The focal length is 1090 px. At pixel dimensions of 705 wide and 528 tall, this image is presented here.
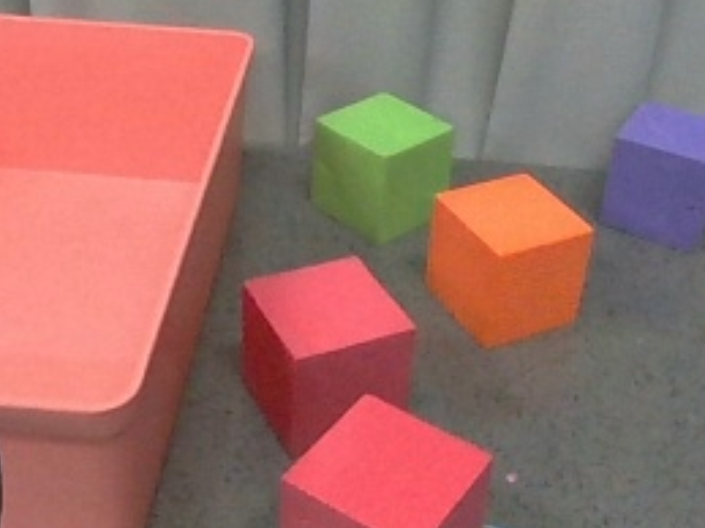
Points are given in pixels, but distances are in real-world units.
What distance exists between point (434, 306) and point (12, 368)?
0.728ft

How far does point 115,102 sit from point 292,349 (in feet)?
0.88

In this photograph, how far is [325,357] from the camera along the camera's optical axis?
461 millimetres

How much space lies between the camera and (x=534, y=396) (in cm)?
53.6

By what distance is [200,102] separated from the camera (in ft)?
2.15

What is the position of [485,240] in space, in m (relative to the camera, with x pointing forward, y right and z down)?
(0.539, 0.066, -0.011)

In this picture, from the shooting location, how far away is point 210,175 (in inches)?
19.45

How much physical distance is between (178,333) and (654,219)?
32.7 cm

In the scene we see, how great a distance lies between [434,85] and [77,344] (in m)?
0.31

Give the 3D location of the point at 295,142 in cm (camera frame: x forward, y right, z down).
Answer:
(75.0, -3.9, -8.3)

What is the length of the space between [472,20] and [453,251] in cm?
20.5

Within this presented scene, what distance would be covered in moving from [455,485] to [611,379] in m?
0.17

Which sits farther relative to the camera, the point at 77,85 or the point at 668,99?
the point at 668,99

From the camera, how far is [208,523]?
454mm

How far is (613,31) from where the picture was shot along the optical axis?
2.221 feet

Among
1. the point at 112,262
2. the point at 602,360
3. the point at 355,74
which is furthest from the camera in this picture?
the point at 355,74

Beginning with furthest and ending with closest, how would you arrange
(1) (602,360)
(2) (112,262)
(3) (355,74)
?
(3) (355,74) > (2) (112,262) > (1) (602,360)

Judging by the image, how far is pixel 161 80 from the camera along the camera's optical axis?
649mm

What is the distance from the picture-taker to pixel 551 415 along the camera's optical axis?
0.52 m

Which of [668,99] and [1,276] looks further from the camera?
[668,99]

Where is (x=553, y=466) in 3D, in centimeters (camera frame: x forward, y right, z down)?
(49.5, 9.1, 9.2)

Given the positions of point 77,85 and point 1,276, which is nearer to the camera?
point 1,276

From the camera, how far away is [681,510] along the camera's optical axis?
0.48 m
